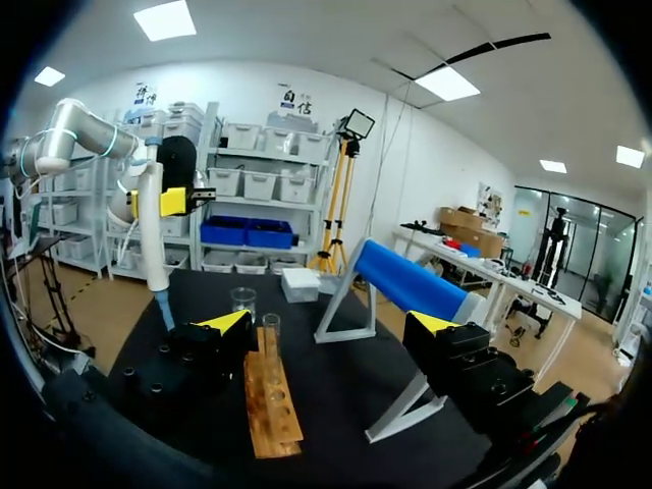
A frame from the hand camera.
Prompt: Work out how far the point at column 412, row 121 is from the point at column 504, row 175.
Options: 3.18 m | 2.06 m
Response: 3.18 m

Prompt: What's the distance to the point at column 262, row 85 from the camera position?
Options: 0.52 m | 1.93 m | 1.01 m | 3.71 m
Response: 1.93 m

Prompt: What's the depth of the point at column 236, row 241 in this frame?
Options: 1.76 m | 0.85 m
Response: 1.76 m

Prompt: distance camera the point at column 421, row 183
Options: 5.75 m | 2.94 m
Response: 2.94 m

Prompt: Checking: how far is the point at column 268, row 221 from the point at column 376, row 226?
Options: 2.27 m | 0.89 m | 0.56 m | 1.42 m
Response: 1.42 m

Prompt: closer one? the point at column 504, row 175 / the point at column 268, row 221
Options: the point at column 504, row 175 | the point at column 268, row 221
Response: the point at column 268, row 221

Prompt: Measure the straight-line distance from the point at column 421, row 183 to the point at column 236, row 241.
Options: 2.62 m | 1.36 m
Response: 2.62 m

